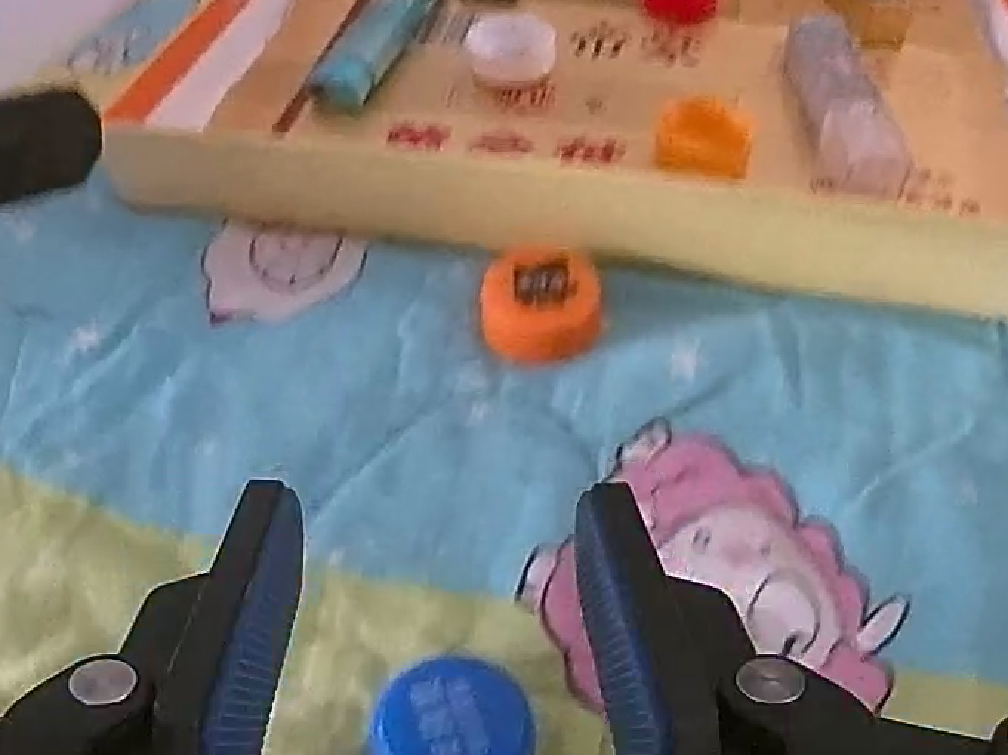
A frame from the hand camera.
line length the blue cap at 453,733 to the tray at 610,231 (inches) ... 5.2
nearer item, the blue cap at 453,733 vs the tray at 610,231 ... blue cap
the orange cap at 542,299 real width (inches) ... 1.2
